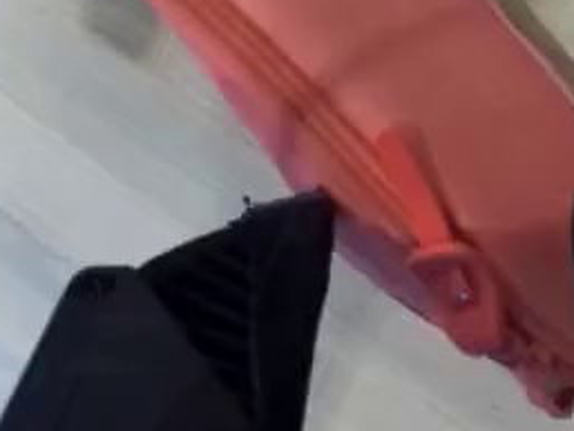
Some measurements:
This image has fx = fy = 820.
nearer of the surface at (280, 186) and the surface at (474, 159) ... The surface at (474, 159).
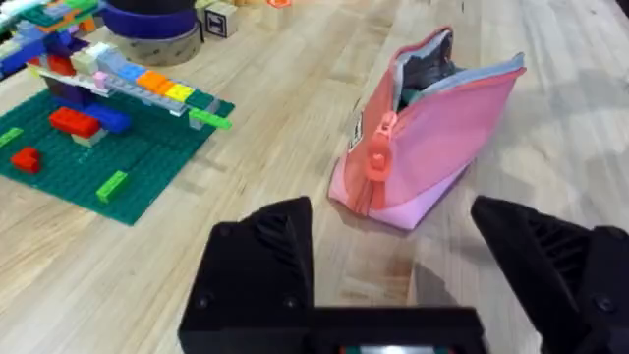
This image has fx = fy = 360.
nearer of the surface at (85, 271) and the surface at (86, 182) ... The surface at (85, 271).
